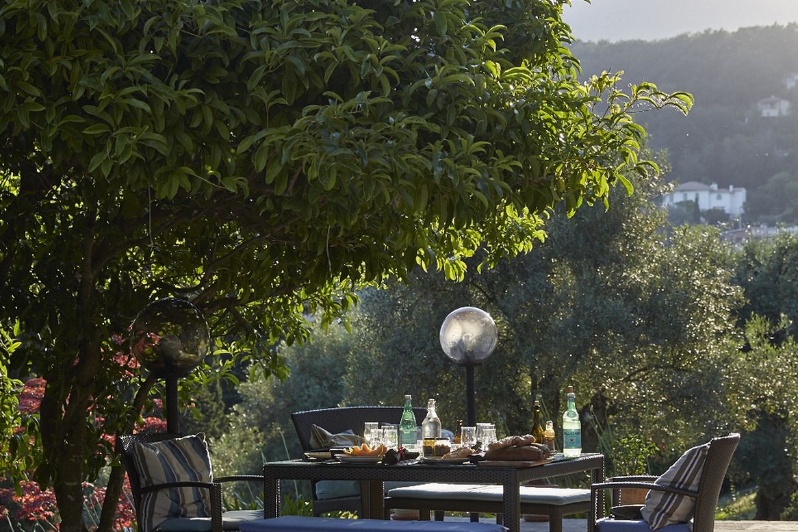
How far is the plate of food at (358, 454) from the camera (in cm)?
547.3
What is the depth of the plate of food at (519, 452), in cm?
528.5
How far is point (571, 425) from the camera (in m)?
5.941
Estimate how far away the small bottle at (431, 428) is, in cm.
602.7
